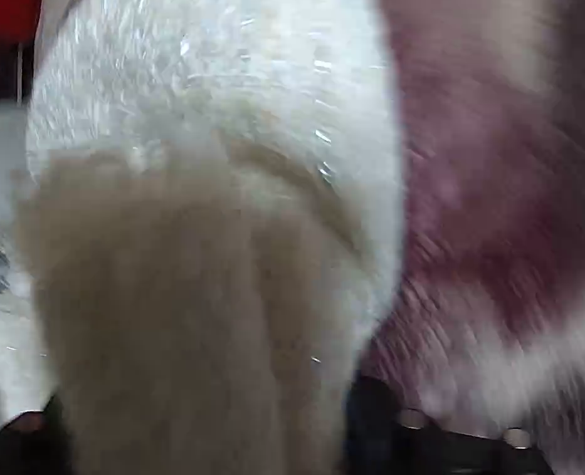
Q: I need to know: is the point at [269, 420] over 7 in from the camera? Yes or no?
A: no
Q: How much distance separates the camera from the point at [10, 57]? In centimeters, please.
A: ~122.3 cm
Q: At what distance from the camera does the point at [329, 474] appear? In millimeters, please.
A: ~88 mm
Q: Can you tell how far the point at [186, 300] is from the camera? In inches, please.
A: ~3.3 in
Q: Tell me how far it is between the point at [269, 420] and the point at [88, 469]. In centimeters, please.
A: ~4.3 cm
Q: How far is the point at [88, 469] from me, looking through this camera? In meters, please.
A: ~0.064 m
